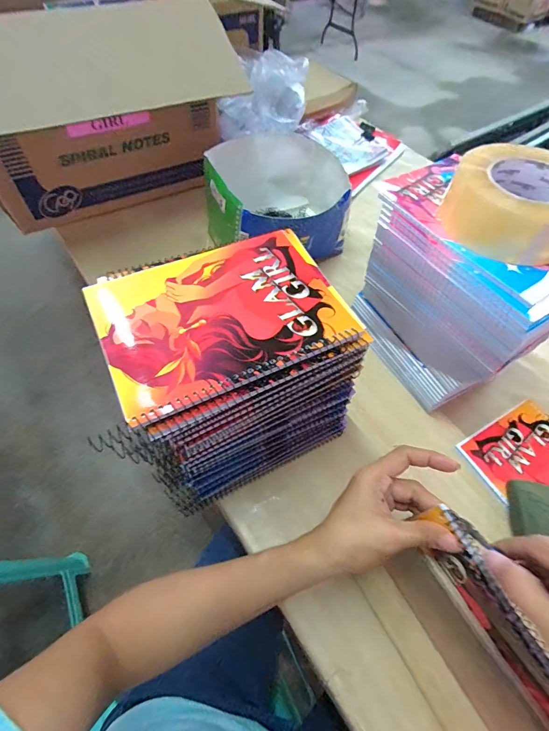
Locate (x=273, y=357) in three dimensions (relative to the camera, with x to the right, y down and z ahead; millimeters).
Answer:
(-1, -6, 277)

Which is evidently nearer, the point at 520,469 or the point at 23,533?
the point at 520,469

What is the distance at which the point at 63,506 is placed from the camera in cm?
137.9

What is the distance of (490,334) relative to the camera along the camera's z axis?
354mm

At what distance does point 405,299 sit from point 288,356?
241 mm

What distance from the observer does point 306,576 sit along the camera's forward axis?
0.29 meters

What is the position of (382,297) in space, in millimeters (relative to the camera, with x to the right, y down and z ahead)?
(151, -95, 500)

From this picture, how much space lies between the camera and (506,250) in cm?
34.4

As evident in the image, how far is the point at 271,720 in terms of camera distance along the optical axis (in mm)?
491

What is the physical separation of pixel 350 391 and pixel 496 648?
0.794 ft

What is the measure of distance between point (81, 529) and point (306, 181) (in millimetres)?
1411

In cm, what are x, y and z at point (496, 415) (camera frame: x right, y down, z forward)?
(31.6, 7.2, 51.1)

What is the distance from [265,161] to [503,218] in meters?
0.47

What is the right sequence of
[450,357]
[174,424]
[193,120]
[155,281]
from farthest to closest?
[193,120]
[450,357]
[155,281]
[174,424]

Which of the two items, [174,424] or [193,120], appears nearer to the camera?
[174,424]

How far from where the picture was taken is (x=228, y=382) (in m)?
0.26

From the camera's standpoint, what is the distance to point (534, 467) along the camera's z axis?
46.8 centimetres

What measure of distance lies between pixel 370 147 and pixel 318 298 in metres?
0.73

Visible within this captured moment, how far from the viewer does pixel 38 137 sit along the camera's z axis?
552 millimetres

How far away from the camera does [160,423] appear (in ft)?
0.82

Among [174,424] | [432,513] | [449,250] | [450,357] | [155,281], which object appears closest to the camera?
[174,424]

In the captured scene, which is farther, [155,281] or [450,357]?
[450,357]

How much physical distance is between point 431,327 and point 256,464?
0.26m
